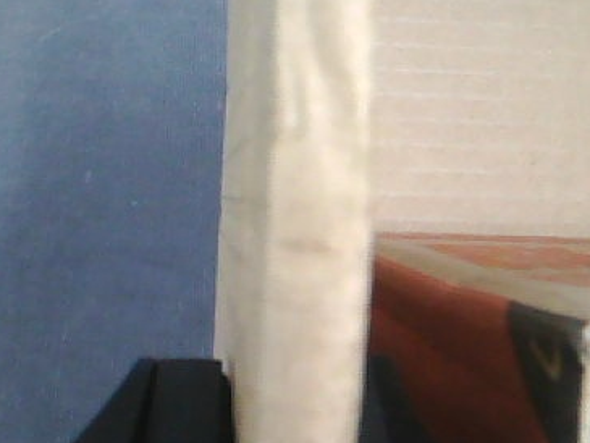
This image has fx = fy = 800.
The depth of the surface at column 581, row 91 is 11 in.
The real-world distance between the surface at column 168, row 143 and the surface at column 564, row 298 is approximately 20 in.
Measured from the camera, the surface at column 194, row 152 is 23 in away.
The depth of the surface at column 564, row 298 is 5 in.
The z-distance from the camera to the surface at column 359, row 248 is 3 in.
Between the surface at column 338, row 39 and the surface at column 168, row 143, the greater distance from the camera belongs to the surface at column 168, row 143.
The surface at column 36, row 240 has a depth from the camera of 21 in.
